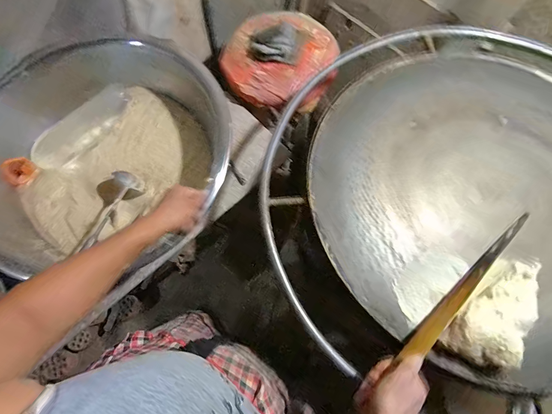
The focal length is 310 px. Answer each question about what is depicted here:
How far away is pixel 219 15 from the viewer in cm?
99.6

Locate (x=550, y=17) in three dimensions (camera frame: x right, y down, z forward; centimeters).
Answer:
(62.5, -43.7, 78.2)

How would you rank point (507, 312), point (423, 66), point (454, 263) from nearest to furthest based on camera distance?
point (507, 312) → point (454, 263) → point (423, 66)

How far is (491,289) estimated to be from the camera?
1.648 ft

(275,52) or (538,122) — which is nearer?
(538,122)

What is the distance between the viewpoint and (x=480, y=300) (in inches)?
19.63

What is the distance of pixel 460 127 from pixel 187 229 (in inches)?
22.59

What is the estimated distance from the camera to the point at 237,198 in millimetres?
794

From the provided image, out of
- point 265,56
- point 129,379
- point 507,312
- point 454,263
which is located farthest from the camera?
point 265,56

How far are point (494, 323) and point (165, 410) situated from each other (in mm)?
468

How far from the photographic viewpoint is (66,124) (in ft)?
2.518

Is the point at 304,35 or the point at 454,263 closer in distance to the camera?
the point at 454,263

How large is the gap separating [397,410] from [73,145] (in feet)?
2.977

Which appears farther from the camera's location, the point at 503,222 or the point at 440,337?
the point at 503,222

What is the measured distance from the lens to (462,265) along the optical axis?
55.1 centimetres

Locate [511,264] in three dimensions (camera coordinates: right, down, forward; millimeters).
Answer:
(364, 89, 526)

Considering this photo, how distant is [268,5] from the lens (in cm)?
108.8

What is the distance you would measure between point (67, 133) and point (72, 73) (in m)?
0.153

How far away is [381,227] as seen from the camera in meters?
0.575

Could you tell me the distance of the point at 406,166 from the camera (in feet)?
2.024

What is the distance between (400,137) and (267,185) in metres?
0.275

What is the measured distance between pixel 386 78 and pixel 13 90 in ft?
2.786

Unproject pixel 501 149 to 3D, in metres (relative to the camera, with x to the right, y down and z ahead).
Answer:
(0.432, -0.112, 0.649)
